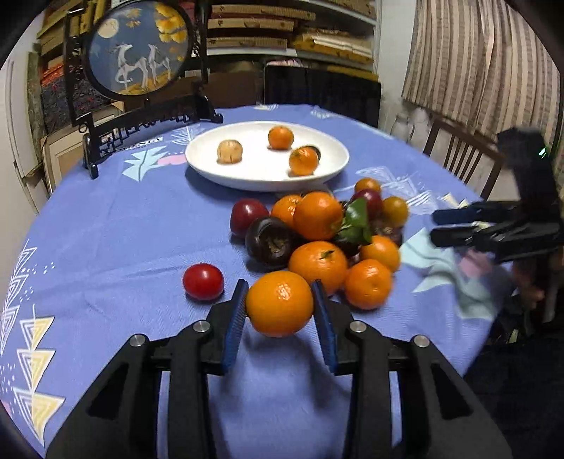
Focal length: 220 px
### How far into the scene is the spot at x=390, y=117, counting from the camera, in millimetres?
I'd say 1429mm.

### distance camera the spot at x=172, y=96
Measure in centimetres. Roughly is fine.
I'd estimate 98cm.

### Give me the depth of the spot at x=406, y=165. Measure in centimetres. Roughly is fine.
I'd estimate 39cm.

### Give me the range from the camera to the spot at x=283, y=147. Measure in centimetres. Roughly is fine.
That's 36cm.

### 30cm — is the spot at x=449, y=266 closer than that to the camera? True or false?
True

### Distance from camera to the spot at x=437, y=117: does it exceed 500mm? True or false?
True

